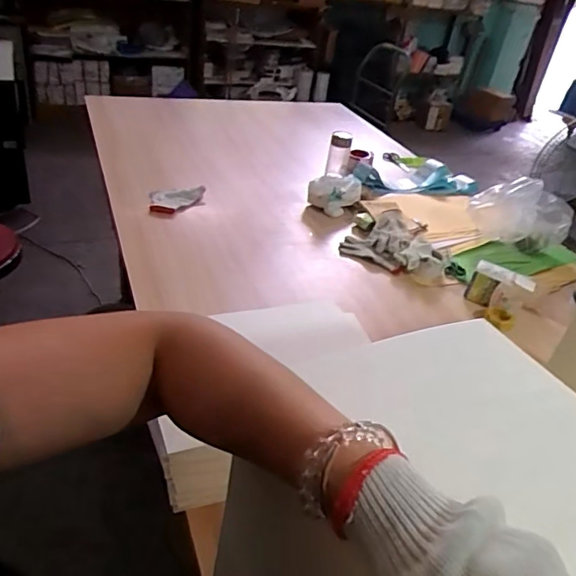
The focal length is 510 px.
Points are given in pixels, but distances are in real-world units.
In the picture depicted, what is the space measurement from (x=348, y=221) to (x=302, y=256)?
25.0cm

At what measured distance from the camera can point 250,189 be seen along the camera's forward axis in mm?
1525

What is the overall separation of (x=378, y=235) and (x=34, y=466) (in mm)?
1175

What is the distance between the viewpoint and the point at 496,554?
0.747 ft

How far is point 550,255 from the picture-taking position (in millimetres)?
1435

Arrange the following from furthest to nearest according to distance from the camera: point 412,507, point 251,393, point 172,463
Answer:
point 172,463
point 251,393
point 412,507

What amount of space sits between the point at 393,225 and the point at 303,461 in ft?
3.843

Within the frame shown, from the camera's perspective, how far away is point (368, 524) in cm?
25.2

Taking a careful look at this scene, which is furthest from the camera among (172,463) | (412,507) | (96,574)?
(96,574)

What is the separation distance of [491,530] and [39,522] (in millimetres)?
1498

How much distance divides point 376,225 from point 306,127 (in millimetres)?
882

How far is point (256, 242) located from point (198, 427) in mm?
1016

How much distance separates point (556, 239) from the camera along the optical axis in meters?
1.439

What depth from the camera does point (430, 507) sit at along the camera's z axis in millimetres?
252

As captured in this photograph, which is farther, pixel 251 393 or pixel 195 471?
pixel 195 471

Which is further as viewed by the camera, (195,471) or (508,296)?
(508,296)

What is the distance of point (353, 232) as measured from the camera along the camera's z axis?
4.648 feet

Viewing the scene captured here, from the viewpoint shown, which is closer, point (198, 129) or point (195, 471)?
point (195, 471)

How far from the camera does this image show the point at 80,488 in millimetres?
1475

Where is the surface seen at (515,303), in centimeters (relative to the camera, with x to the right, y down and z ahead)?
(52.8, 3.5, 119.4)

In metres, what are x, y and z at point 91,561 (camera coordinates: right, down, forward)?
(-0.523, 0.727, 1.370)

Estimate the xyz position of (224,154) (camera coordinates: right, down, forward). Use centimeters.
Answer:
(-21.3, -44.9, 173.1)

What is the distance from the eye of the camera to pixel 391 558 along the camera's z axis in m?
0.239
